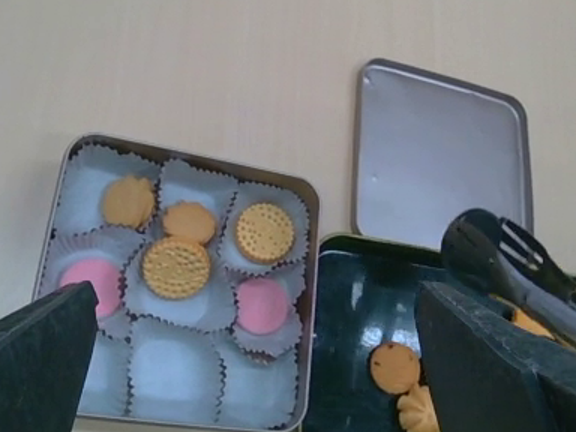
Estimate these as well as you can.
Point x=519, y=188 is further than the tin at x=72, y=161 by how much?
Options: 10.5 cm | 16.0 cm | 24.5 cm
16.0 cm
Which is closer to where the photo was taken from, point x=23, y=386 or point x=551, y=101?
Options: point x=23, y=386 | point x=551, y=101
point x=23, y=386
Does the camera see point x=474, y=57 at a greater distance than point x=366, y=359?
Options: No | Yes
Yes
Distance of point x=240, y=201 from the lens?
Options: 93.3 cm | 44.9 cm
44.9 cm
